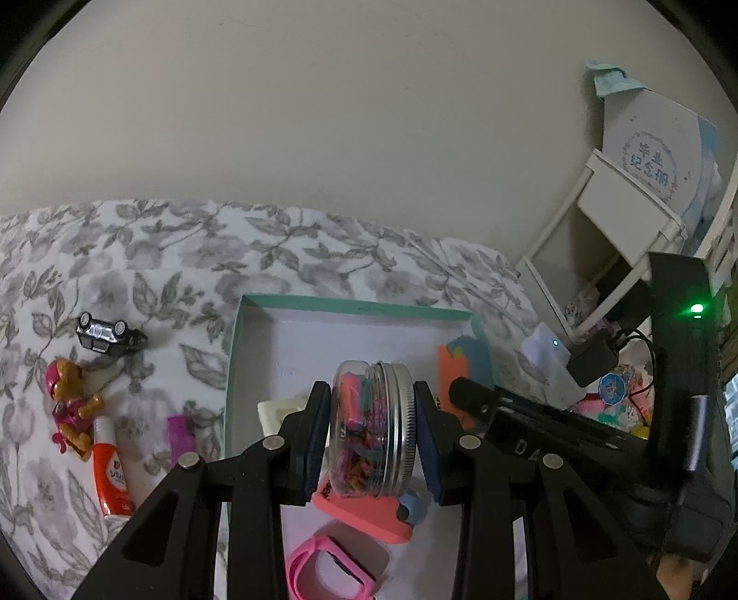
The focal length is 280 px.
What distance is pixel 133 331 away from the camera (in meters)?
0.161

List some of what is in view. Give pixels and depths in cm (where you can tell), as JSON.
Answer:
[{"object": "clear jar", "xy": [371, 431]}, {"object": "teal-rimmed white tray", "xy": [350, 305], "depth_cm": 25.0}, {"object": "pink band", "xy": [323, 573]}, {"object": "black toy car", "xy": [104, 333]}, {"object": "red-and-white tube", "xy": [111, 471]}, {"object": "pink holder", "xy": [363, 512], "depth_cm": 14.7}]

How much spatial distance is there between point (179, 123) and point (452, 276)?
0.436 metres

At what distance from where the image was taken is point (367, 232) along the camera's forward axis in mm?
373

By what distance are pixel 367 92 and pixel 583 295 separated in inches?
27.24

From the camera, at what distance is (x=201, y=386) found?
185mm

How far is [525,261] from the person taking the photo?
50.7cm

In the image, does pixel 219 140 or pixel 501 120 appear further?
pixel 501 120

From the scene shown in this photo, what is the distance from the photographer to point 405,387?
4.22 inches

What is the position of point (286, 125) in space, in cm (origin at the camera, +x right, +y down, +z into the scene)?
(-10.3, -24.4, 29.1)

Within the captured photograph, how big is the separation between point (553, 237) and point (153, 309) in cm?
67.8

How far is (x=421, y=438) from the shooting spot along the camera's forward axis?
9.3 cm

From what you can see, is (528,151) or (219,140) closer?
(219,140)

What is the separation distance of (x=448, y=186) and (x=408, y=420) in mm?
392

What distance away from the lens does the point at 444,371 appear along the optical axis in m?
0.201

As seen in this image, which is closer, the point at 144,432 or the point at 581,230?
the point at 144,432

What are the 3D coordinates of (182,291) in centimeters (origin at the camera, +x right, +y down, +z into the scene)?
(-17.3, -2.4, 22.4)

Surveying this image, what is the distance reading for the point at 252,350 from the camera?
21.6 centimetres
